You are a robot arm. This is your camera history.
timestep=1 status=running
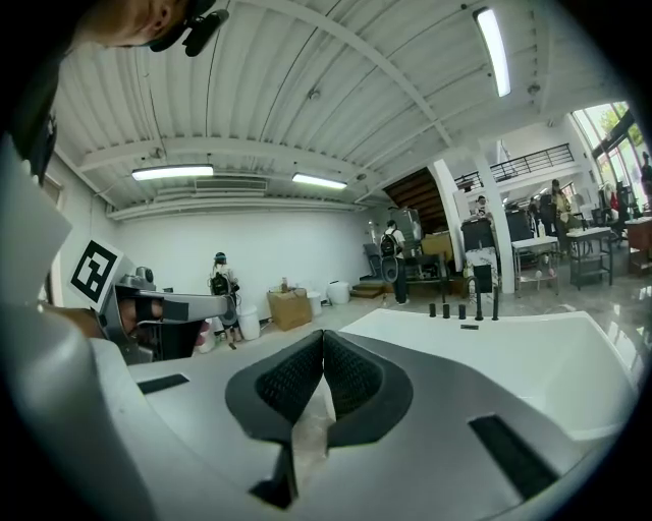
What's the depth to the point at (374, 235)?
Somewhere near 5.29 meters.
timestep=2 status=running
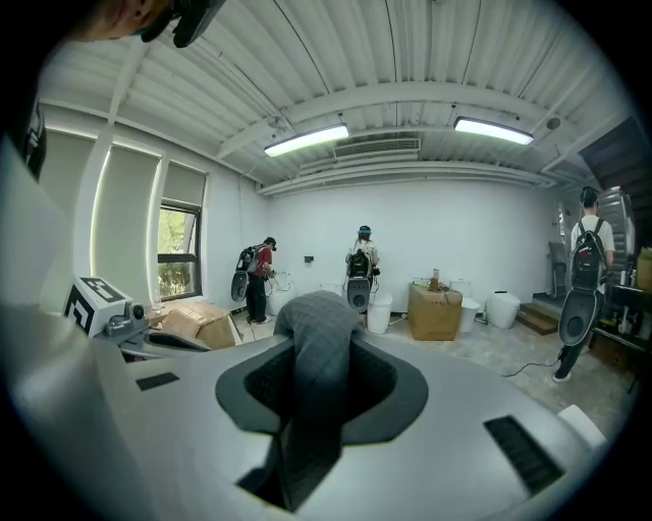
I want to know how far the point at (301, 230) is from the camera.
Approximately 3.15 meters.
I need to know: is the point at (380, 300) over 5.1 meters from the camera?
No.
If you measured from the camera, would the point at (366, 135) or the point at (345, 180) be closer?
The point at (366, 135) is closest.
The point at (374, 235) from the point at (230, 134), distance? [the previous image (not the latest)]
~4.87 meters
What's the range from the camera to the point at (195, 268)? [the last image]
2.15 meters or so.
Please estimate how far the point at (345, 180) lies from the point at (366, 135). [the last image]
About 0.95 meters.
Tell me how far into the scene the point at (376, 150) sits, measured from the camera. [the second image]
Around 1.91 meters.
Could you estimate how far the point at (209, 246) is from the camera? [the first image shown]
About 2.60 meters from the camera.
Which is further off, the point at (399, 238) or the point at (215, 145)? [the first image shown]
The point at (399, 238) is more distant.
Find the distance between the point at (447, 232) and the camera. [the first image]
The depth is 2.78 meters.
